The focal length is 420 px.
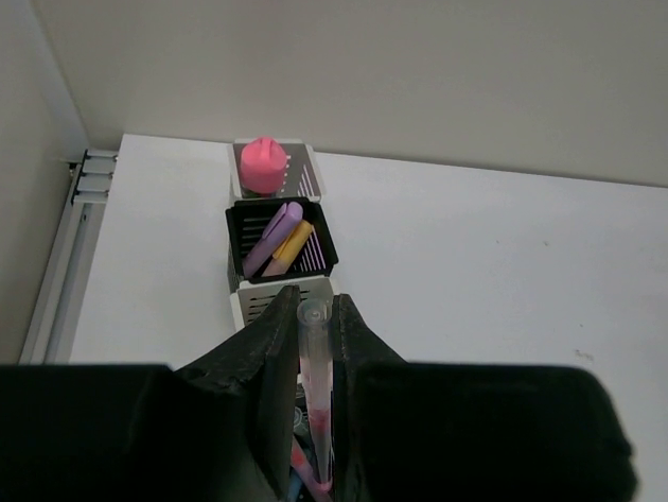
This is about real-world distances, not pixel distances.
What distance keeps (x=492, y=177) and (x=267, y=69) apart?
380 millimetres

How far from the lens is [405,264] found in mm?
508

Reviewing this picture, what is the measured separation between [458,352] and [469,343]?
2.0 cm

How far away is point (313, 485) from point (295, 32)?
431 millimetres

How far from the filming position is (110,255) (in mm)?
423

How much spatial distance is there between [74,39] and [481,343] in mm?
539

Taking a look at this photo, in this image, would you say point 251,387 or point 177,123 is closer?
point 251,387

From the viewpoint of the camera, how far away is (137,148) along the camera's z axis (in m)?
0.52

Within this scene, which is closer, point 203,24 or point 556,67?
point 203,24

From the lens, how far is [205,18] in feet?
1.39

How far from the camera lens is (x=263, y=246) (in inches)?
15.33

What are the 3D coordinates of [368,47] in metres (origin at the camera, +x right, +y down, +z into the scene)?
(0.039, -0.230, 0.471)

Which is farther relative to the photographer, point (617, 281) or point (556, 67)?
point (617, 281)

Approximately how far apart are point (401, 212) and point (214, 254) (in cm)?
25.0

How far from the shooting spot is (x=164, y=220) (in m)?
0.46

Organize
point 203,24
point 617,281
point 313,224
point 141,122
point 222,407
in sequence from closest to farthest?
1. point 222,407
2. point 313,224
3. point 203,24
4. point 141,122
5. point 617,281

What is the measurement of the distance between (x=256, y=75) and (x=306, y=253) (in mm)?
230

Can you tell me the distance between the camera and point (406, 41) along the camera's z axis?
1.545ft

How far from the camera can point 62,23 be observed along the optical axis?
1.347 ft

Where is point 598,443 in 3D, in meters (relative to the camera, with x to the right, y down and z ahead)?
(0.020, 0.014, 0.030)

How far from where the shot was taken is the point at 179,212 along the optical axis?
47.3 cm

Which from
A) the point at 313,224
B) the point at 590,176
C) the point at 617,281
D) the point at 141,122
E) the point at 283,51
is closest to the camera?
the point at 313,224

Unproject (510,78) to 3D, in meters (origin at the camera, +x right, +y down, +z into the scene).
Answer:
(0.225, -0.220, 0.529)
